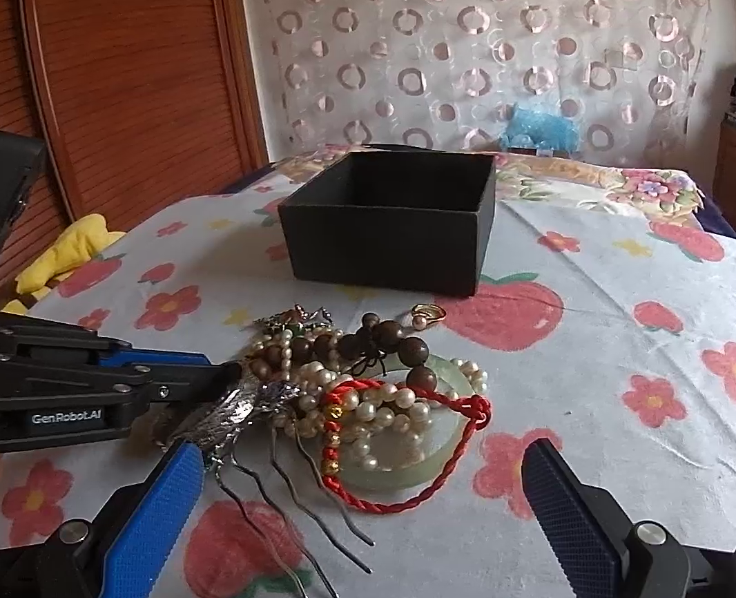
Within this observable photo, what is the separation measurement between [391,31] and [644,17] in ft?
4.118

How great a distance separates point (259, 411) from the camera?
0.170 m

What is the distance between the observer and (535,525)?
0.134 metres

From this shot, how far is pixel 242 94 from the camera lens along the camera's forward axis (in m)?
1.318

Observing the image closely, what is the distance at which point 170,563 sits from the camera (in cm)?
13.2

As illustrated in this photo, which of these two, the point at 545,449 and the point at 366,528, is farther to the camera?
the point at 366,528

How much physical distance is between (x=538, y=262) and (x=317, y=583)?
0.814 ft

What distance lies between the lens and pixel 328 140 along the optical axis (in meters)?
2.265

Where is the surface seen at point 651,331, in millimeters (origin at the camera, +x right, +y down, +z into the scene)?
(169, 16, 213)

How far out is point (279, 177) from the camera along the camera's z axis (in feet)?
4.101

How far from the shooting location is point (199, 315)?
27.5 cm

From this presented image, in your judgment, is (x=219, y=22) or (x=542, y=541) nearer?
(x=542, y=541)

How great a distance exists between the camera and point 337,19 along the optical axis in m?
1.853

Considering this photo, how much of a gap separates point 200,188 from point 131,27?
55.1 cm

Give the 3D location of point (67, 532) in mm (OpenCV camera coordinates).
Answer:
(-60, 45, 59)

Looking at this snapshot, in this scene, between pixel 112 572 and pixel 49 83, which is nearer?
pixel 112 572

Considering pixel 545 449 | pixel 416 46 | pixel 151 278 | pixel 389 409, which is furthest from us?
pixel 416 46

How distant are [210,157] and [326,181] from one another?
3.548 ft

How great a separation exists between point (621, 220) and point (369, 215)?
24.7 cm

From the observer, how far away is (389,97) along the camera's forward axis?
2.030 m

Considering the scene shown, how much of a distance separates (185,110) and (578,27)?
173.2 centimetres

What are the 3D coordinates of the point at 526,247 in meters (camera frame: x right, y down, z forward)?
(0.120, -0.040, 0.306)

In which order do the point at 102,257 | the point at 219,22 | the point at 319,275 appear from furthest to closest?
the point at 219,22, the point at 102,257, the point at 319,275
